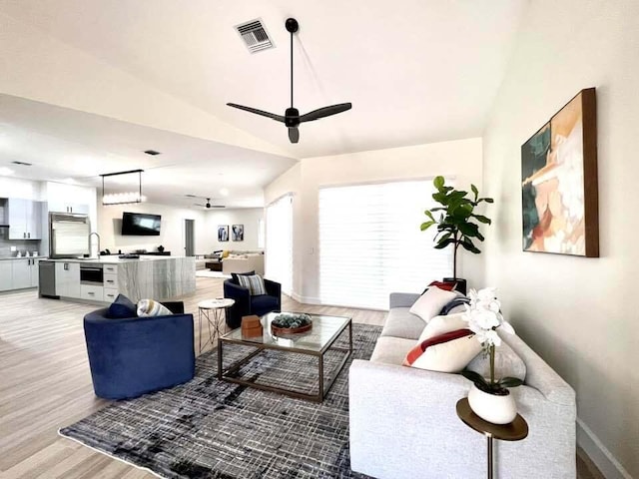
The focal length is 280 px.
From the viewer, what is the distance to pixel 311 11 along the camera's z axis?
2.41 metres

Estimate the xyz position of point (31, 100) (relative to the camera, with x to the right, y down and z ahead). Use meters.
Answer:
(-2.87, -1.39, 2.78)

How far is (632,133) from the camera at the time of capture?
51.6 inches

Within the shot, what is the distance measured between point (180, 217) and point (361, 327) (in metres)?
10.9

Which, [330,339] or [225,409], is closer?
[225,409]

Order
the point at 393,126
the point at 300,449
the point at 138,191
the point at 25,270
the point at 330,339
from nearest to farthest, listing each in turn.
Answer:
the point at 300,449 → the point at 330,339 → the point at 393,126 → the point at 25,270 → the point at 138,191

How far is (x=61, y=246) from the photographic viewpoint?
23.6ft

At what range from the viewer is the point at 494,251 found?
3646 millimetres

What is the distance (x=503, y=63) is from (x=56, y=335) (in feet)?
21.1

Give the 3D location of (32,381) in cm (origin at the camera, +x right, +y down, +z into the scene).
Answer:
(-267, 132, 259)

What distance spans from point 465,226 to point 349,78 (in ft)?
7.55

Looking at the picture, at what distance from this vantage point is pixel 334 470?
1587 mm

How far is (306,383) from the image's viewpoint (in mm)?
2551

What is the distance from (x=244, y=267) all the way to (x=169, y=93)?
660 centimetres

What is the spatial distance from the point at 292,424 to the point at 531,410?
1.47 metres

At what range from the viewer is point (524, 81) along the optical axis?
2533 mm

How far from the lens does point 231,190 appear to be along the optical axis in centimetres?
845

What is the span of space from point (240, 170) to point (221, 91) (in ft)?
8.40

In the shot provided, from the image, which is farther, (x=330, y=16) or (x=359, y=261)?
(x=359, y=261)

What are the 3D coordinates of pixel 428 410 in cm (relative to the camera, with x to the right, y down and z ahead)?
(53, 83, 135)

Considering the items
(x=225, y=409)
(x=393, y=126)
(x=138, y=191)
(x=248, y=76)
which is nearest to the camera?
(x=225, y=409)

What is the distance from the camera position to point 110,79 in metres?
3.23

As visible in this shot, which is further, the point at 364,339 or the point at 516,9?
the point at 364,339
